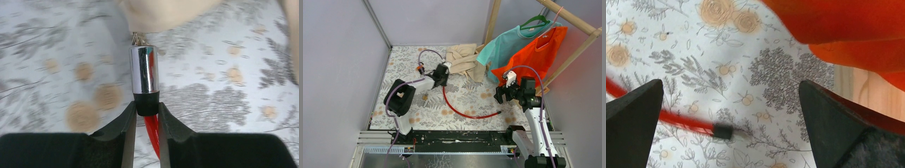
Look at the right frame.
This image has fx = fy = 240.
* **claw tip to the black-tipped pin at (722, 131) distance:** 168 mm
